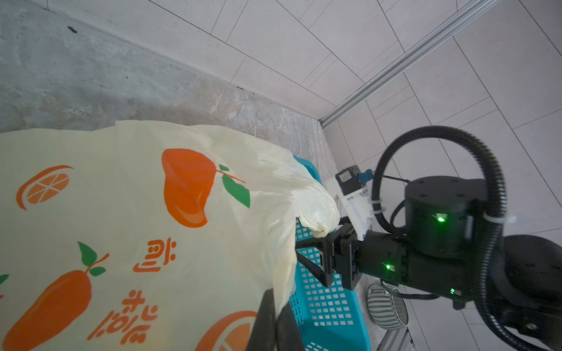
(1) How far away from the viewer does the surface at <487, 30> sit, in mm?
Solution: 535 mm
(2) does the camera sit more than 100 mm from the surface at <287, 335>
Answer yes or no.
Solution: no
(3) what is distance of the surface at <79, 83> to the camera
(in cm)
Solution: 27.6 cm
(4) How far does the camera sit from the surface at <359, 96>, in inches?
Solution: 29.1 in
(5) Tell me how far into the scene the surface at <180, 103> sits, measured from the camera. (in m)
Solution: 0.375 m
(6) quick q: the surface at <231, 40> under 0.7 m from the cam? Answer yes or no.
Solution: yes
